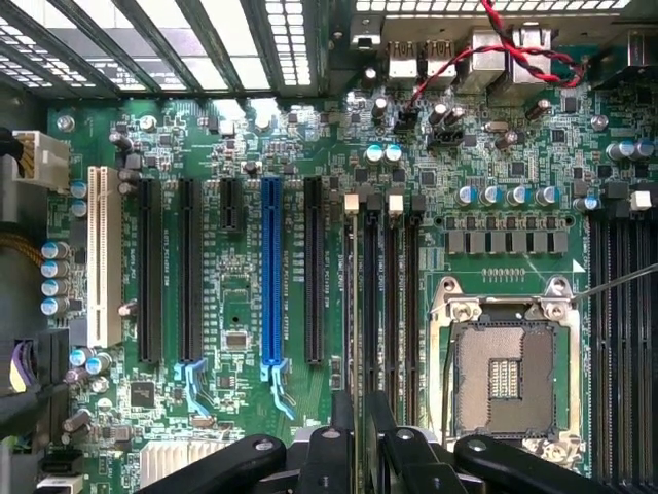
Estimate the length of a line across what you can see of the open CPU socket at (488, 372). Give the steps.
Physical size ≈ 7.6 cm
Edge pixels: (429, 373), (580, 371)
Size in pixels = √((580 − 429)² + (373 − 371)²) = 151 px
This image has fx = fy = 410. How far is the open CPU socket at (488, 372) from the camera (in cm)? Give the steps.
Depth = focal length × physical size ÷ size in pixels = 410 × 7.6 ÷ 151 = 20.6 cm
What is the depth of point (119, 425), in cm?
20.3
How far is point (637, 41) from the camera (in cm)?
18.0
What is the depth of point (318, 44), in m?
0.156
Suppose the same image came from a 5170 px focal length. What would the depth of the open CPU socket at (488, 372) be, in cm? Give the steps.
Depth = focal length × physical size ÷ size in pixels = 5170 × 7.6 ÷ 151 = 260.2 cm
